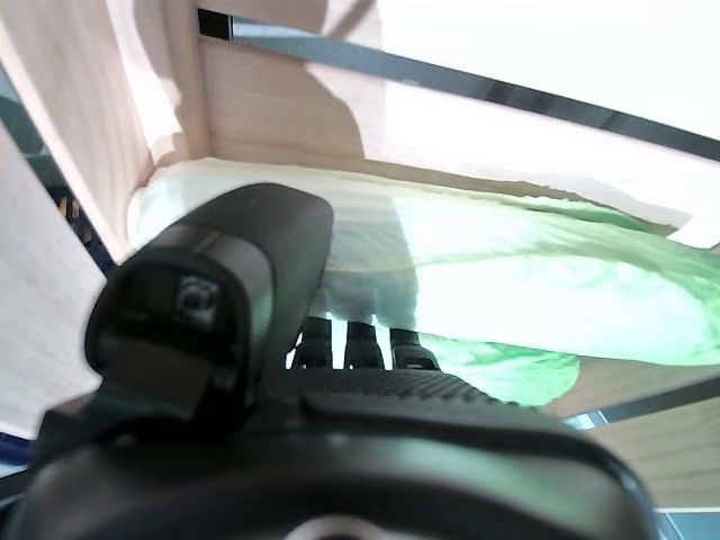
<question>Give the pixel coordinates of a cabbage.</question>
<answer>(x=506, y=270)</answer>
<question>Please verify whether the lens is less than 3 centimetres from the spot at pixel (x=107, y=424).</question>
<answer>No.</answer>
<question>The spot at pixel (x=630, y=269) — depth? I need it in cm. Digits only.</question>
<answer>14.7</answer>
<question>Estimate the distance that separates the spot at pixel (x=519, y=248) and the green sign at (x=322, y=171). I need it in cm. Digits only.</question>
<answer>Can't see any green sign.</answer>
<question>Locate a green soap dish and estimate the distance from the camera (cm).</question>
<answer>Green soap dish not found.</answer>
